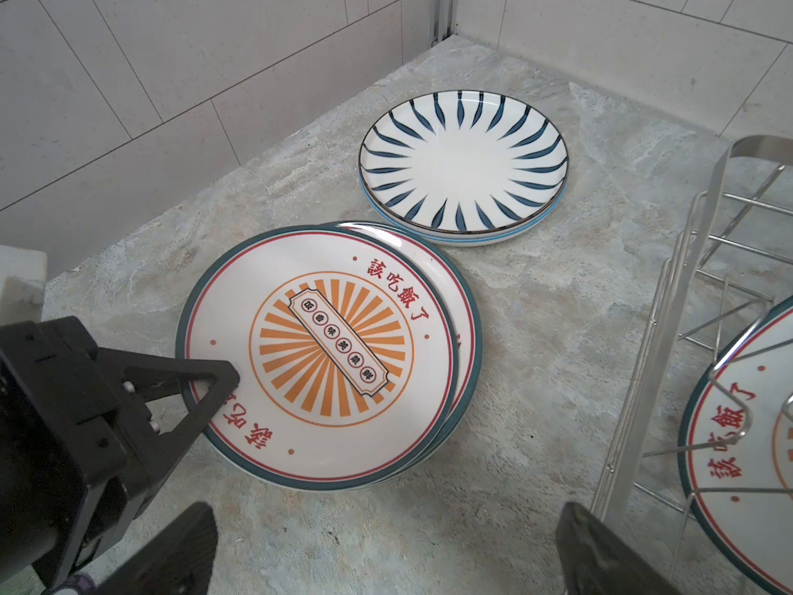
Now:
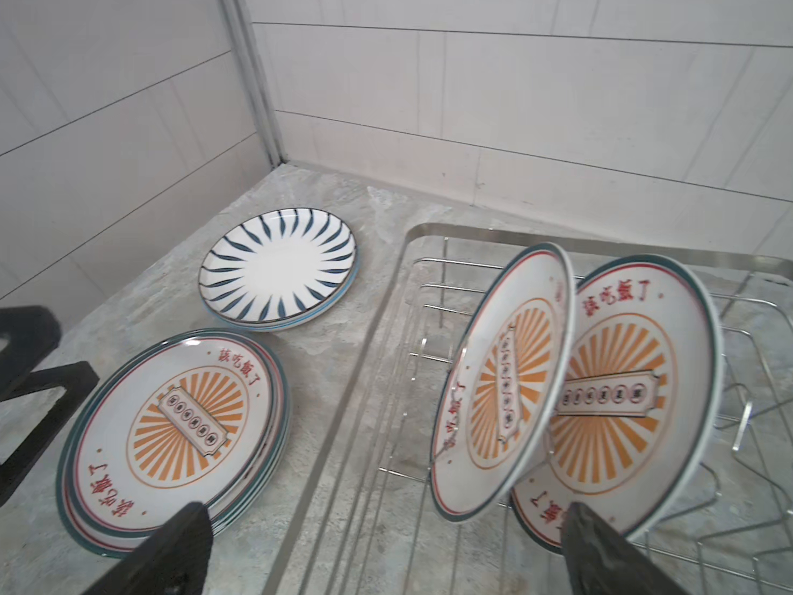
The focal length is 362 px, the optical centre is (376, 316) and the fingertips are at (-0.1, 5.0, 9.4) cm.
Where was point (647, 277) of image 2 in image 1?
out of view
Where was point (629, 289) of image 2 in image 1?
out of view
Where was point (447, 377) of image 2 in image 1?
[708, 369]
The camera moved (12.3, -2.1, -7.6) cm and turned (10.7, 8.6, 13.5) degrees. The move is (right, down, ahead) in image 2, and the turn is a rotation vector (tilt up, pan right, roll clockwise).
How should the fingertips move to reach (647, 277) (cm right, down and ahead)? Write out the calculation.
Match in image 1: out of view, so can't triangulate
Depth by eye ≈ 21.9 cm
Right of the camera ≈ 16.5 cm
Down from the camera ≈ -2.2 cm
Offset = (right, down, depth) - fingertips = (16.5, -2.2, 21.9) - (-0.1, 5.0, 9.4) = (16.6, -7.2, 12.5) cm
Would the fingertips close on that exact spot? no
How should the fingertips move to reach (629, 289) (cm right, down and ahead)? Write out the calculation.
Match in image 1: out of view, so can't triangulate
Depth by eye ≈ 23.6 cm
Right of the camera = (x - centre x) * depth / focal length = (629 - 376) * 23.6 / 362 = 16.5 cm
Down from the camera = (y - centre y) * depth / focal length = (289 - 316) * 23.6 / 362 = -1.8 cm
Offset = (right, down, depth) - fingertips = (16.5, -1.8, 23.6) - (-0.1, 5.0, 9.4) = (16.6, -6.8, 14.2) cm
Would the fingertips close on that exact spot? no
